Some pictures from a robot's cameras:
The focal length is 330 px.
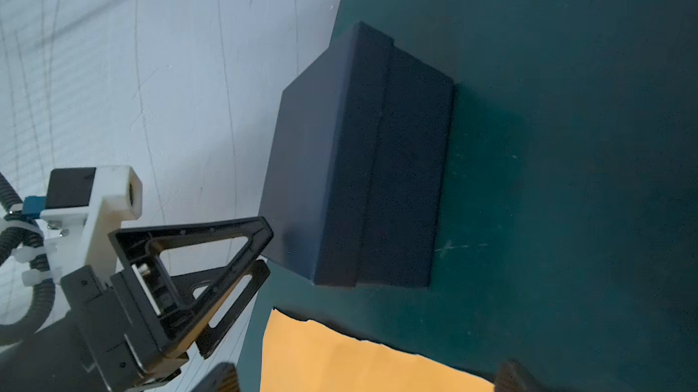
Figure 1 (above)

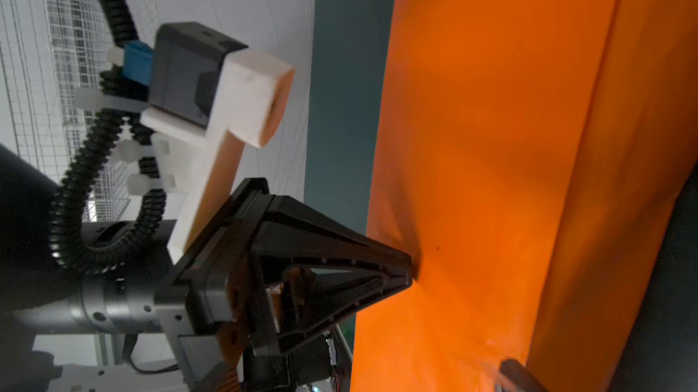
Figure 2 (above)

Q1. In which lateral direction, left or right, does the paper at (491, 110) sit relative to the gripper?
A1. Right.

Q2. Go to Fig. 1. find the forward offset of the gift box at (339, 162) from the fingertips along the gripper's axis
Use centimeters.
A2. About 10.1 centimetres.

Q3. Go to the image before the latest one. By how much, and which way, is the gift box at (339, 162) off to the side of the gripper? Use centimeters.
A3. Left: 1.0 centimetres.

